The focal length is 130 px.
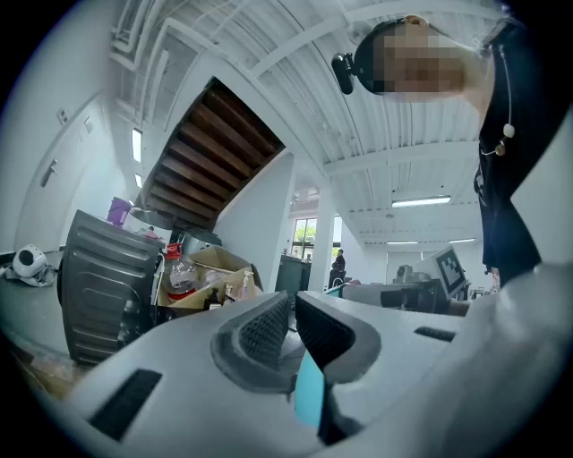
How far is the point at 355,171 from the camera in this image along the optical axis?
2.072 m

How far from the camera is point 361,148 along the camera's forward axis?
5.371ft

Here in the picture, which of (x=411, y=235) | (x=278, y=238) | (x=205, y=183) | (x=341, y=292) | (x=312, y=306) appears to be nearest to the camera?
(x=312, y=306)

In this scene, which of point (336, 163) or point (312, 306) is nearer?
point (312, 306)

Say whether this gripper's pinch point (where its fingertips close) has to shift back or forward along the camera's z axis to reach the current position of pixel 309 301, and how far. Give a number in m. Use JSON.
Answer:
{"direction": "back", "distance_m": 0.022}

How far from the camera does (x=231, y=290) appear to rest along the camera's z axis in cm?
69.1

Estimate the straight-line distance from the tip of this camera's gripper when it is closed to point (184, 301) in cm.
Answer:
73.6

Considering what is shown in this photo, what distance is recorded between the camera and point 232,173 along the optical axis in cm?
191.7

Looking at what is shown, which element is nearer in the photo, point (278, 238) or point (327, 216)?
point (278, 238)

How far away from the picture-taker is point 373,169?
1921mm

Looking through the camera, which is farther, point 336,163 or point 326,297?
point 336,163

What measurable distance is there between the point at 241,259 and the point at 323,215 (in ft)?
5.271

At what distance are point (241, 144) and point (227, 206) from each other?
1052 millimetres

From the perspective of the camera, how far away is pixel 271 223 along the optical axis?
154.1 cm

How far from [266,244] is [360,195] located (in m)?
2.350

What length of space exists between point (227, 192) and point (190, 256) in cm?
142.6

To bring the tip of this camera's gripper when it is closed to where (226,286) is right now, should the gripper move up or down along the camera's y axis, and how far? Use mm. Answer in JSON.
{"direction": "down", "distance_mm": 281}

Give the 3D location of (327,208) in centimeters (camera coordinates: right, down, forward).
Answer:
(64.5, -29.6, 216.2)

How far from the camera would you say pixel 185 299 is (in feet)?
1.737

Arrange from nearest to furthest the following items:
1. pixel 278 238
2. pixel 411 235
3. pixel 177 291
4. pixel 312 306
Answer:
pixel 312 306, pixel 177 291, pixel 278 238, pixel 411 235

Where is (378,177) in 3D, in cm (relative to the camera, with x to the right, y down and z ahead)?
(160.0, -87.6, 206.3)

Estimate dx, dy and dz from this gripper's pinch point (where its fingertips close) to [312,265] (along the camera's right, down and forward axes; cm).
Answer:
(35.2, 52.4, 185.4)

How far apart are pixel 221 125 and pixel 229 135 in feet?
0.517

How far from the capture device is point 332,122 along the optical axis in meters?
1.400

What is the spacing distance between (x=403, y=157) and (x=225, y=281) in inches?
93.25

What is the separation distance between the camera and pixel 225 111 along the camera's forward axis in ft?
3.912

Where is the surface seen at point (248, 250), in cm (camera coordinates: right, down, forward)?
(-48.4, 28.5, 160.3)
